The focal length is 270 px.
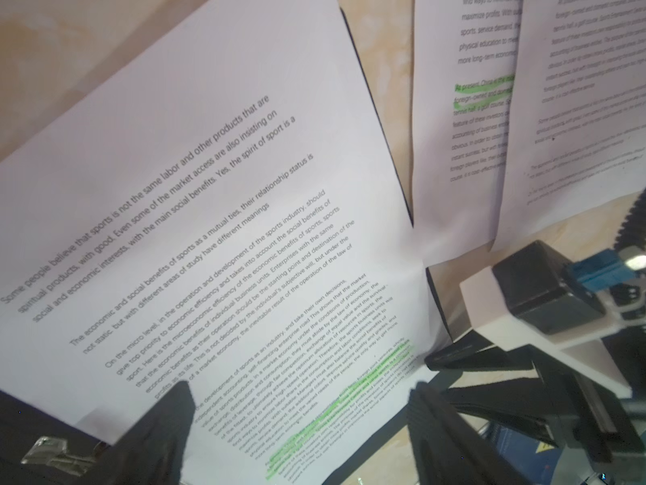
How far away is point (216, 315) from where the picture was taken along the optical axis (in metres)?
0.147

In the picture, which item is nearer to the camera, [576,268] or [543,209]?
[576,268]

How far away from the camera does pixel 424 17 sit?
0.472 feet

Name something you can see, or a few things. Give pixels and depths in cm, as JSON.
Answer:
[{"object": "files", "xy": [182, 176], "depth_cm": 11.8}]

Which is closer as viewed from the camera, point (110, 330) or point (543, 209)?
point (110, 330)

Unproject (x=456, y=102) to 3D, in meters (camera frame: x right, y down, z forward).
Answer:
(0.079, -0.079, 0.170)

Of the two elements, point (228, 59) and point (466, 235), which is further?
point (466, 235)

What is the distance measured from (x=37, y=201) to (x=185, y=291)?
6.8cm

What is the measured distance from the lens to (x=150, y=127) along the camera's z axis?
4.23 inches

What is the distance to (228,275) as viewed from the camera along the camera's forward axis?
14.2cm

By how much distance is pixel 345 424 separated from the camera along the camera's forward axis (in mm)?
230

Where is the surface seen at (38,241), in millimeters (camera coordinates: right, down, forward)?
(-118, 0, 102)

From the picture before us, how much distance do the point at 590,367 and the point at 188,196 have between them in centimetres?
22.0

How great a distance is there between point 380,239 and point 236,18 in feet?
0.429

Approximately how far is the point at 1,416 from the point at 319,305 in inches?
6.54

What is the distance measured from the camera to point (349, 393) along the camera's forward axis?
218 mm

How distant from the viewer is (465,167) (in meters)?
0.191

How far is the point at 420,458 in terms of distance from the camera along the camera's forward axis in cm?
8.8
